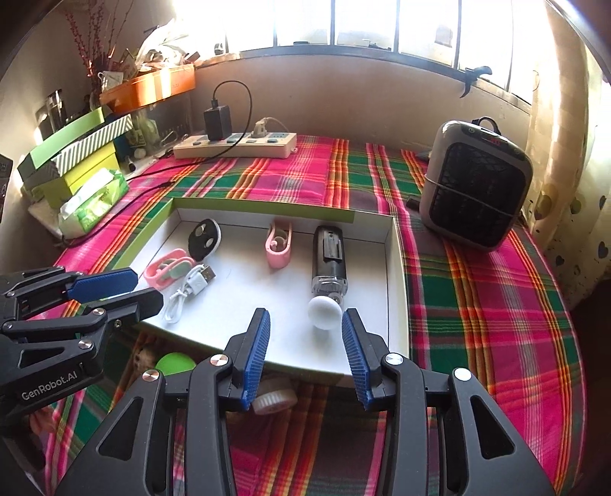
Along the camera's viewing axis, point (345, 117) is 46.6 cm out.
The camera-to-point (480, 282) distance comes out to 19.5 cm.
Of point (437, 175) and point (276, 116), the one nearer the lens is point (437, 175).
